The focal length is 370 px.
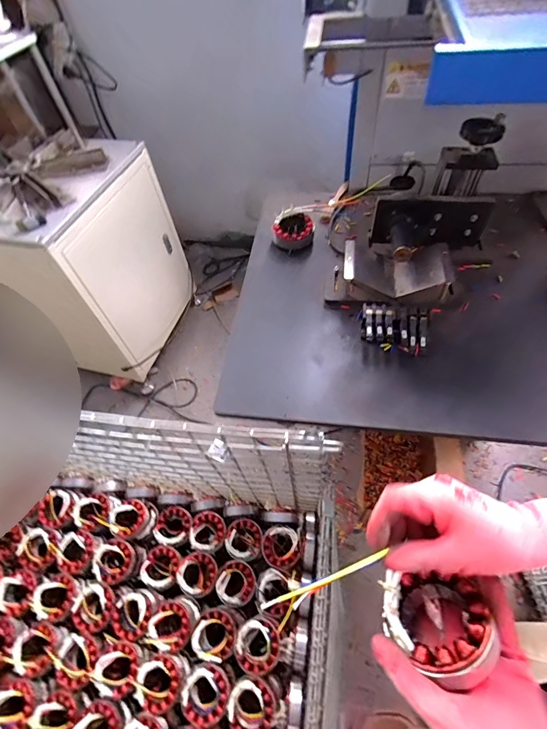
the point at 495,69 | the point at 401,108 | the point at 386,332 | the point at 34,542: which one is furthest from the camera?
the point at 34,542

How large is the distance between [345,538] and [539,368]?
0.827 meters

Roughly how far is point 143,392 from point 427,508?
138.2cm

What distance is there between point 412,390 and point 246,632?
1.877ft

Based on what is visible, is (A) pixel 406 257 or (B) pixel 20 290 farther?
(B) pixel 20 290

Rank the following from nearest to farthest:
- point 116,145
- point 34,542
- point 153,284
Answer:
point 34,542, point 116,145, point 153,284

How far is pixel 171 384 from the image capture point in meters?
1.536

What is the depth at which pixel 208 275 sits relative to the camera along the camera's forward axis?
1902 mm

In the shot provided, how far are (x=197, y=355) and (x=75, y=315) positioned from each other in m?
0.522

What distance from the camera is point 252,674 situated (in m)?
0.688

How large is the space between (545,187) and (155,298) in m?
1.225

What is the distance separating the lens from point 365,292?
25.96 inches

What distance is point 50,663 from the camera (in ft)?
2.418

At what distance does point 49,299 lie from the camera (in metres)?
1.251

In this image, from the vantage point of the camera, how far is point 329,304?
2.227 ft

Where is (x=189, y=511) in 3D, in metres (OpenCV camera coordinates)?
(-0.215, 0.377, 0.935)

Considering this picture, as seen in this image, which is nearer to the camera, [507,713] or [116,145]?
[507,713]

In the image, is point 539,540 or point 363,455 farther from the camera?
point 363,455

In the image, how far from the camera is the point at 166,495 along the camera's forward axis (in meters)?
0.921

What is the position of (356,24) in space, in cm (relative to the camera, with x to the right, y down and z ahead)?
(13.7, -56.4, 60.5)

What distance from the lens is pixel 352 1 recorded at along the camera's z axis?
1152 millimetres

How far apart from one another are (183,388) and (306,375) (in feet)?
3.318

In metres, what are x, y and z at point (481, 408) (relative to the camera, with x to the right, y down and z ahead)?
(0.315, 0.067, 0.552)
